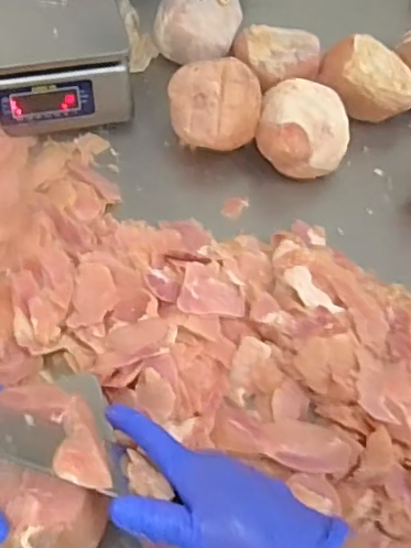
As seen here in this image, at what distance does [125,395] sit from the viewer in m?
0.634

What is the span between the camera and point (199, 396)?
2.169 ft

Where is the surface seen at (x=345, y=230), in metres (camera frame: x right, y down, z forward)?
(0.176, -0.057, 0.842)

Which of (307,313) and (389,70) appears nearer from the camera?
(307,313)

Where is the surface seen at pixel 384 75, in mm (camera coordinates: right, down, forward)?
(244, -271, 877)

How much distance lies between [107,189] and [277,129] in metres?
0.224

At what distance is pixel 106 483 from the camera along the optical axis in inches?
17.01

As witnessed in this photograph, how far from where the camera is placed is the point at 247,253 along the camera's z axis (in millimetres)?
777

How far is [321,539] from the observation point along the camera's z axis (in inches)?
17.28

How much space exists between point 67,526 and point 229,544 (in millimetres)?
99

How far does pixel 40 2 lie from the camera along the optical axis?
82.2cm

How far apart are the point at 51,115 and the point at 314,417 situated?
0.480 meters

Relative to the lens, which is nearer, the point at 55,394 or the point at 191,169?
the point at 55,394

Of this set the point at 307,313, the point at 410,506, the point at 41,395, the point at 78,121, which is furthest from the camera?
the point at 78,121

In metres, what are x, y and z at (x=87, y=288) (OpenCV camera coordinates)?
(-0.124, 0.013, 0.698)

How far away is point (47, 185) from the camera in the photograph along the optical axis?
775 millimetres

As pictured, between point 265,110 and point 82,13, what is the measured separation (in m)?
0.277

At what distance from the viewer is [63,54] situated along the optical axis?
0.799 meters

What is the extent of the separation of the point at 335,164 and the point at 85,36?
14.40 inches

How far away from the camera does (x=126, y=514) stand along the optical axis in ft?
1.420

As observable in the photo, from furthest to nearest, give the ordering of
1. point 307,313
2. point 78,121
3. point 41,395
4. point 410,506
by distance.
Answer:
point 78,121 > point 307,313 > point 410,506 > point 41,395

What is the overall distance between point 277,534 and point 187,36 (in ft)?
2.209

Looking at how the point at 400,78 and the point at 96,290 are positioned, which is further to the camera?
the point at 400,78
